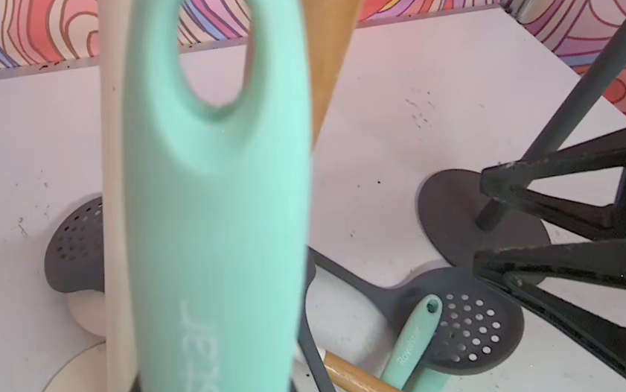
If I'm looking through this camera, how far away is point (x=30, y=232) (centimetres)? Tell me briefly.
=> Roughly 44.1 cm from the viewpoint.
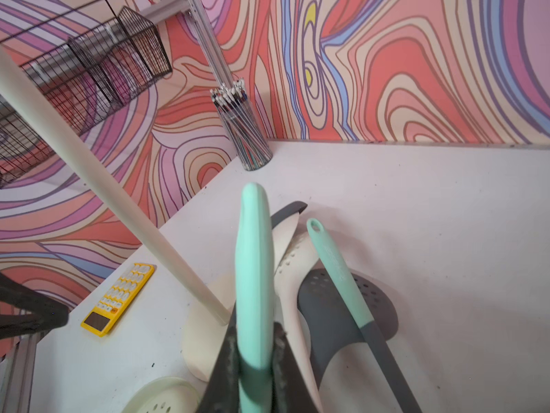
If I'm looking through this camera, how far away is the yellow calculator at (x=120, y=300) (centimetres)? Tell me briefly.
=> Roughly 41.4 cm from the viewpoint.
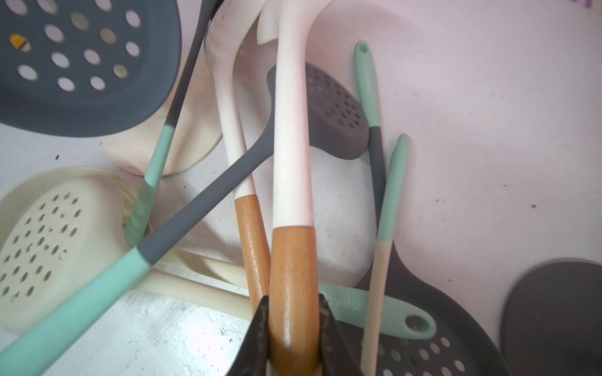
If I'm looking through this camera, how far away is point (x=66, y=106) (centimetres)? Tell me briefly.
=> Roughly 11.8 cm from the viewpoint.
